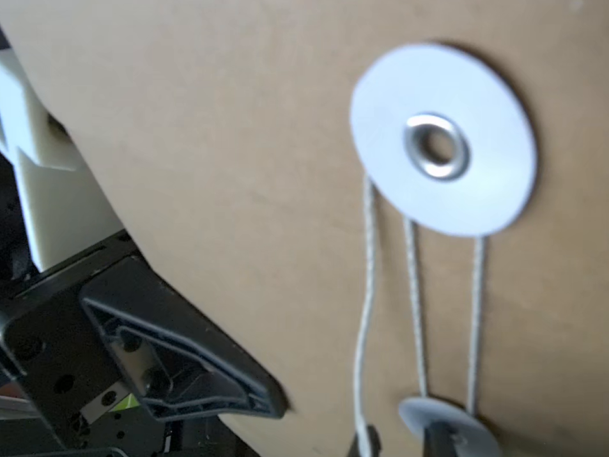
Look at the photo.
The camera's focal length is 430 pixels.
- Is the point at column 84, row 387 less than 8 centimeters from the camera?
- no
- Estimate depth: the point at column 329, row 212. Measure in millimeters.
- Estimated at 74 millimeters.
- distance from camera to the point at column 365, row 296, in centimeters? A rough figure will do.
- It's about 8 centimeters away.
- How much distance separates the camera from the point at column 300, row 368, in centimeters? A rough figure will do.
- About 13 centimeters.
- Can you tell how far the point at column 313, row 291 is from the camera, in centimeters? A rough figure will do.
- Around 10 centimeters.
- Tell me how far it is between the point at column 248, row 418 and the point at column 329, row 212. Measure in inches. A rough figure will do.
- Roughly 6 inches in a straight line.
